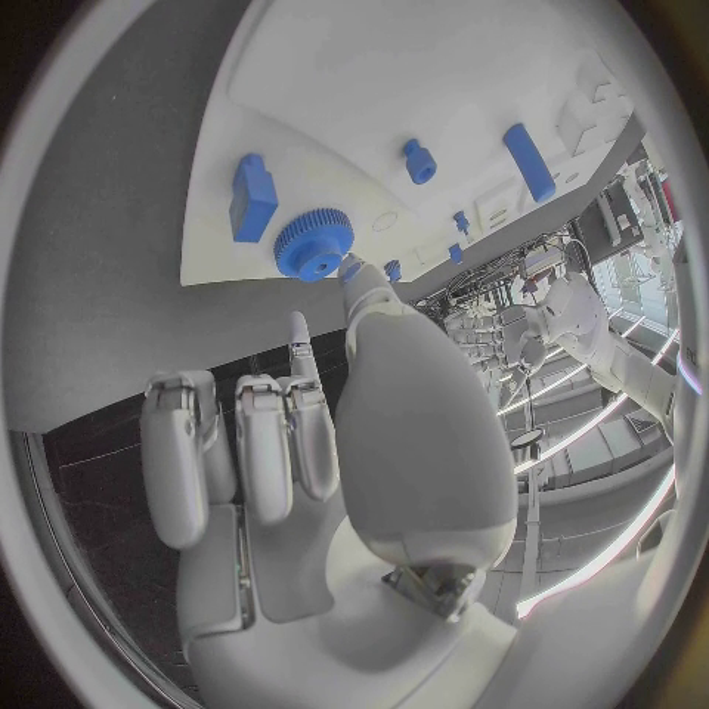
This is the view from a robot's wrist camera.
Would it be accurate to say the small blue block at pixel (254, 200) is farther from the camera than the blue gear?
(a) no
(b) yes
a

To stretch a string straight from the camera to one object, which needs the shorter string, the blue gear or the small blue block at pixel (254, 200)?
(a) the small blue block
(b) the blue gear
a

